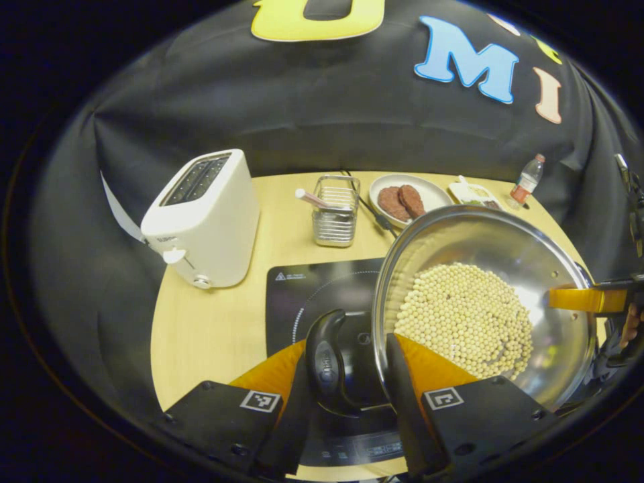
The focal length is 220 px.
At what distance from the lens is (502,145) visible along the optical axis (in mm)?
461

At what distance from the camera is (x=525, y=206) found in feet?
1.650

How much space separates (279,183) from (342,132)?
21.8cm

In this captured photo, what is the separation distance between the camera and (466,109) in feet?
1.254

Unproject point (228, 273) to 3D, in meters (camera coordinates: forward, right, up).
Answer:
(0.282, -0.134, -0.050)

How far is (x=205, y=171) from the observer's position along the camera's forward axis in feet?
0.894

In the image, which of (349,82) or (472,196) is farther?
(472,196)

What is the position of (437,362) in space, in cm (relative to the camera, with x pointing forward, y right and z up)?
(8.6, 6.0, -7.5)

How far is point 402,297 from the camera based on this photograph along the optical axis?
7.27 inches

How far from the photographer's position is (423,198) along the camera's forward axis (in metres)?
0.499

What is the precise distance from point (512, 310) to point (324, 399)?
0.799 ft

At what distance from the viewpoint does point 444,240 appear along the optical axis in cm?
20.5

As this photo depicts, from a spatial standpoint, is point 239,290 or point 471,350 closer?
point 471,350

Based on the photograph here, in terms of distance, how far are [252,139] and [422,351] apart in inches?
22.25

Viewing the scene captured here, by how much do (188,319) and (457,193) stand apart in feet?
2.347

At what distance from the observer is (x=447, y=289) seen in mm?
197

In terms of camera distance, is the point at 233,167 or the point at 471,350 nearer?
the point at 471,350

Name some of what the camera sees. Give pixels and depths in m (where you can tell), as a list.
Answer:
- induction cooktop [315, 288]
- pot [488, 263]: 0.213 m
